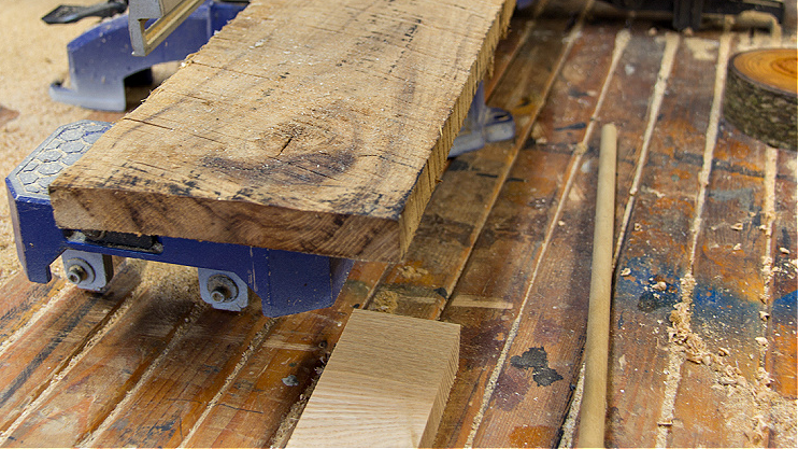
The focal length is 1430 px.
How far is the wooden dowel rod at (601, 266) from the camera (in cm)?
93.3
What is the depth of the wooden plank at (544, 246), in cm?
103.4
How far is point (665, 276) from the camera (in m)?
1.013
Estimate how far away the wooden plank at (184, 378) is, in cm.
90.7
